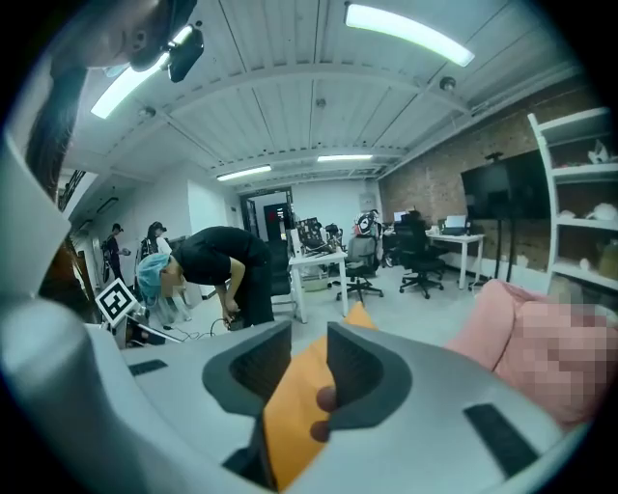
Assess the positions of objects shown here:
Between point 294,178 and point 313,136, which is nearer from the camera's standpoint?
point 313,136

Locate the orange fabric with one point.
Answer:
(295, 399)

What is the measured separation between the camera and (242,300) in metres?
1.025

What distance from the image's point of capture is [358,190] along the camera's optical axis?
4.623 meters

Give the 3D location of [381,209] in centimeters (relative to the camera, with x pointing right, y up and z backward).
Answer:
(247.4, 145.2, -469.8)

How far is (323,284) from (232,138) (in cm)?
302.0

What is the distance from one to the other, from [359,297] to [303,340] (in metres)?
1.043

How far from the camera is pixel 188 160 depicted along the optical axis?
215.0 centimetres

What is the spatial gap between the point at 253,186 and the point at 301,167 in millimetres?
1741

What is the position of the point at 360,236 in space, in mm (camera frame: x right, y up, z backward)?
(725, 212, -2061)

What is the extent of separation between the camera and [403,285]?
1.921 meters

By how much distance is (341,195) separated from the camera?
4646 mm

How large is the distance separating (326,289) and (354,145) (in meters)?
3.194

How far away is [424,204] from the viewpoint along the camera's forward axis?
2.766 m

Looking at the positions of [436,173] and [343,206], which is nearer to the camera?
[436,173]

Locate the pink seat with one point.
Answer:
[501, 324]

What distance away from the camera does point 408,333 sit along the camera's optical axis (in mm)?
1141

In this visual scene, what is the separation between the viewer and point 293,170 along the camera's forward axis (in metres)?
3.704

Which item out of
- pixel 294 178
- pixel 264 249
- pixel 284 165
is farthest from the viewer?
pixel 294 178
